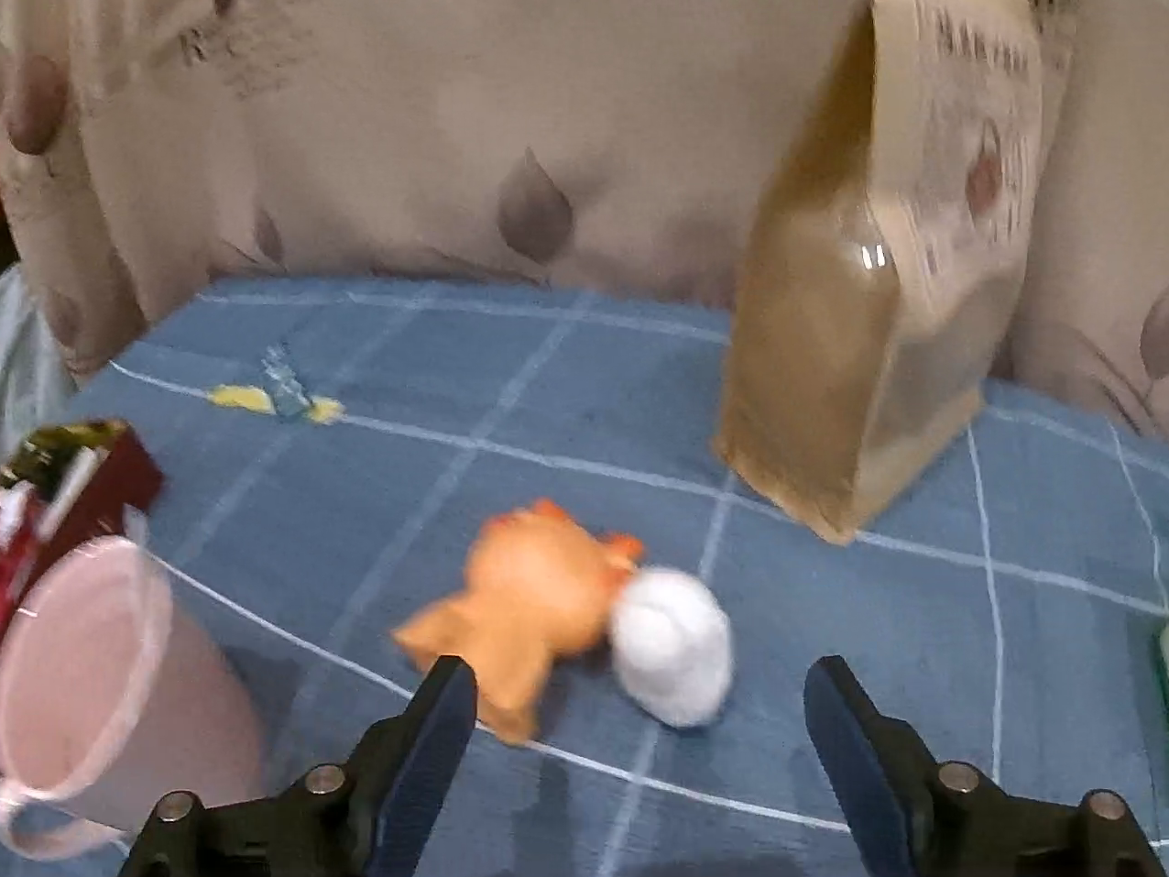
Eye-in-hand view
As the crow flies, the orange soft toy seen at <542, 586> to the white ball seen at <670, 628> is 42 millimetres.
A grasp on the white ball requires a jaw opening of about 35 millimetres.
